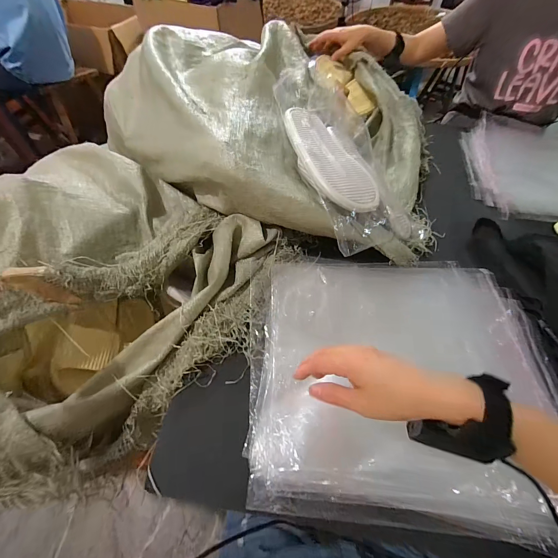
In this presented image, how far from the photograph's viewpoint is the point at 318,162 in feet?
1.66

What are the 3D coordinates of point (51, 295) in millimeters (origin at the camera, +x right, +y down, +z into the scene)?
(-392, 28, 500)

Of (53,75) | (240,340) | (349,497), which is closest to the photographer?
(349,497)

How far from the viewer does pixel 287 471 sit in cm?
35.3

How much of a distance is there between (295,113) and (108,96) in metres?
0.57

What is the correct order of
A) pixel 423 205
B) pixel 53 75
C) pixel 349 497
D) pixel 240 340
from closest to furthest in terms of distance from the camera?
pixel 349 497 → pixel 240 340 → pixel 423 205 → pixel 53 75

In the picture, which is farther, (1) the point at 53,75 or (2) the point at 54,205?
(1) the point at 53,75

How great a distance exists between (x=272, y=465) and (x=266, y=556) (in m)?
0.25

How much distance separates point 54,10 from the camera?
4.482 ft

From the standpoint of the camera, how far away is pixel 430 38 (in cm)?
89.6

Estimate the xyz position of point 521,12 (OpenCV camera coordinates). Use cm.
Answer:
(69.7, -76.8, 83.3)

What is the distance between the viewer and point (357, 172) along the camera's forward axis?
1.728 ft

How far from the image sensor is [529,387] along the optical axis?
41.9 centimetres

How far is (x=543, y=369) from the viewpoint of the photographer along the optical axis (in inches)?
17.11

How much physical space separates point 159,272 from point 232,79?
1.432 feet

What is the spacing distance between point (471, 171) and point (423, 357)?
1.894 feet

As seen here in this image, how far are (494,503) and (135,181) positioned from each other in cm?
75.7

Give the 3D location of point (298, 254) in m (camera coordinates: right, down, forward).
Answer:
(0.036, -0.047, 0.550)

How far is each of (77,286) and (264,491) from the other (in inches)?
17.28

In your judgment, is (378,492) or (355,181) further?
(355,181)

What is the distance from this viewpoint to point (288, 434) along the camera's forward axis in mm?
376

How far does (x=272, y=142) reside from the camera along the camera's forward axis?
1.793 feet

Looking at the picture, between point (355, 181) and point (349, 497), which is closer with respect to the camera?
point (349, 497)
